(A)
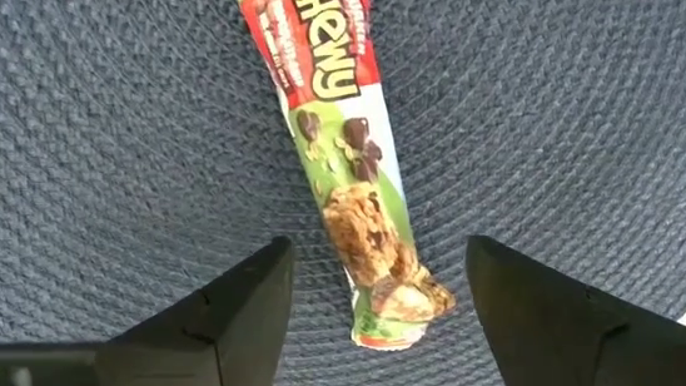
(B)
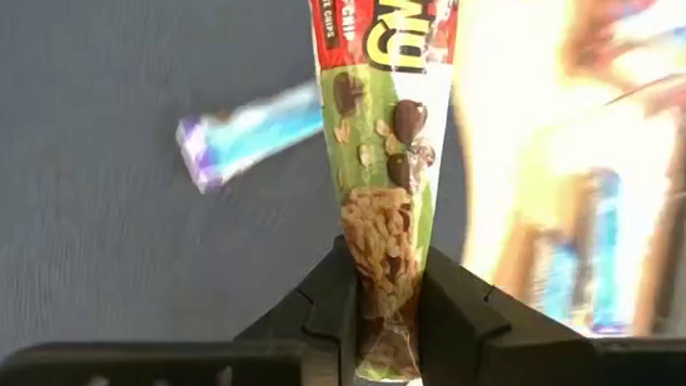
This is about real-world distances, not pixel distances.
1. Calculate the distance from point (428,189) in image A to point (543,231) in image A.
roughly 4.6 cm
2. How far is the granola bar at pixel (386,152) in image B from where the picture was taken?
roughly 7.7 cm
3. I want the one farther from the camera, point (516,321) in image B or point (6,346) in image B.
point (6,346) in image B
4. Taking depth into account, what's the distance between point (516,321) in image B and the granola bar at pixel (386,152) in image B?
roughly 3.6 cm
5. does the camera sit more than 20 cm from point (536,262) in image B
yes
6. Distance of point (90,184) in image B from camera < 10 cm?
no
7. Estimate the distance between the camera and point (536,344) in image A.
roughly 7.5 cm
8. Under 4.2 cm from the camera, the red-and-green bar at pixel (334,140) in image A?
no
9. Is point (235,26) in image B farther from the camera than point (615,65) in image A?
yes
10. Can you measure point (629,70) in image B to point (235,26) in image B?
roughly 31.1 cm
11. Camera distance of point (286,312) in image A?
roughly 9.8 cm
